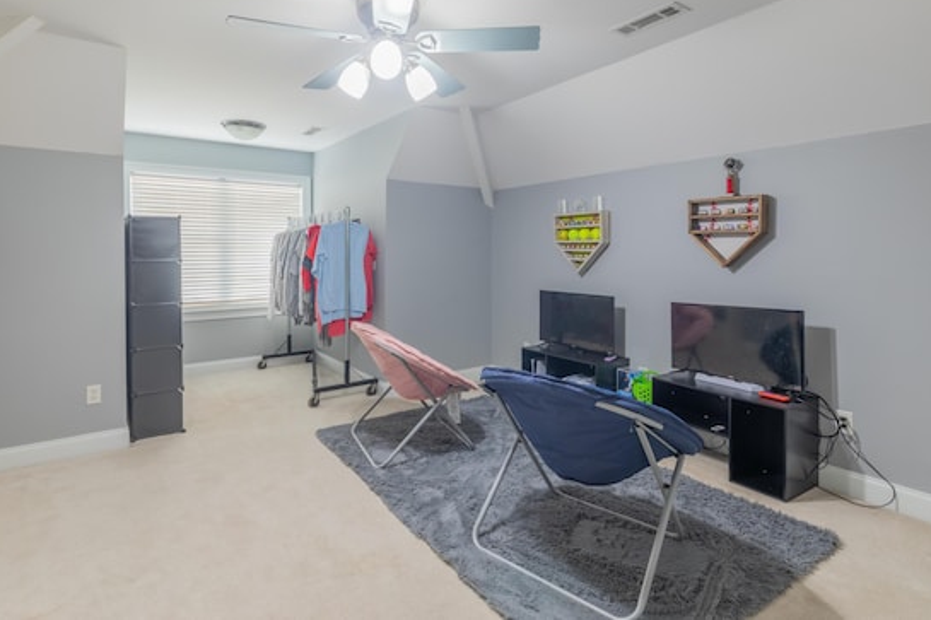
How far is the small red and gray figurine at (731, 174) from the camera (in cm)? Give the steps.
Endpoints: (734, 157), (729, 195)
Physical size ≈ 23.8 cm
Apparent size = √((734 − 729)² + (195 − 157)²) = 38 px
Focal length ≈ 510 px
Distance = focal length × physical size ÷ apparent size = 510 × 23.8 ÷ 38 = 319.4 cm
